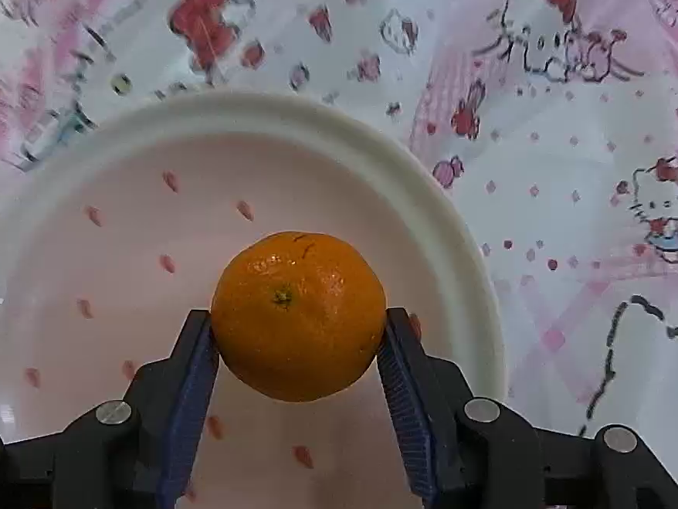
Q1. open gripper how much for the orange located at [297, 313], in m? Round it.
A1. That'd be about 0.04 meters.

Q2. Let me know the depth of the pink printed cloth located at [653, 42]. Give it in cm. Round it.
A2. I'd say 16 centimeters.

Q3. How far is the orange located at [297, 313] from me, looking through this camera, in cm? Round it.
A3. Approximately 10 centimeters.

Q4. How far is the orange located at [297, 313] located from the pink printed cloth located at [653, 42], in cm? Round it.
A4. Looks like 19 centimeters.

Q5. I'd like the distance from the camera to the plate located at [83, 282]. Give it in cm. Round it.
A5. Maybe 18 centimeters.

